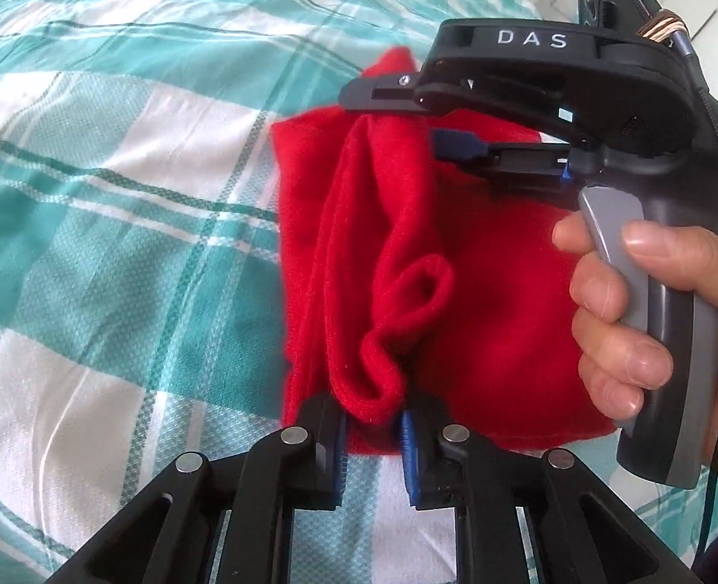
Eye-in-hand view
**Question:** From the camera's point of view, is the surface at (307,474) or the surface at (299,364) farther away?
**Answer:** The surface at (299,364).

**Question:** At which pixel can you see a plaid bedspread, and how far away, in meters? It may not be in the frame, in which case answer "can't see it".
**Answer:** (96,200), 0.133 m

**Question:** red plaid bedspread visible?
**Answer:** No.

